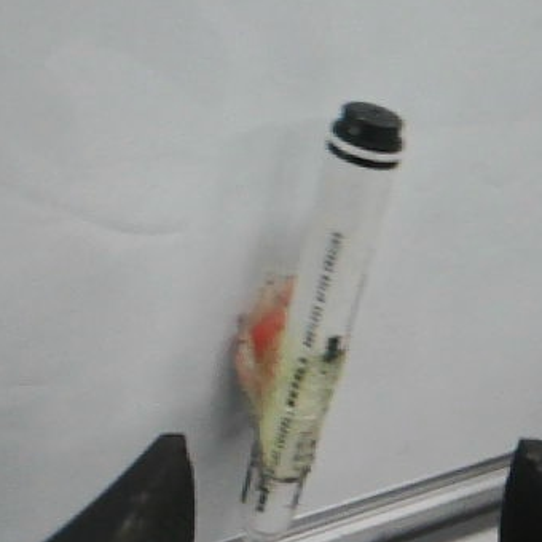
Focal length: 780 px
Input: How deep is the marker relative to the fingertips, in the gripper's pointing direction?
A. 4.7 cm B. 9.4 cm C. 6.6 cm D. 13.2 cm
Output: C. 6.6 cm
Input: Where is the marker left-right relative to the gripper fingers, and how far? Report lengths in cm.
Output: Left by 1.2 cm
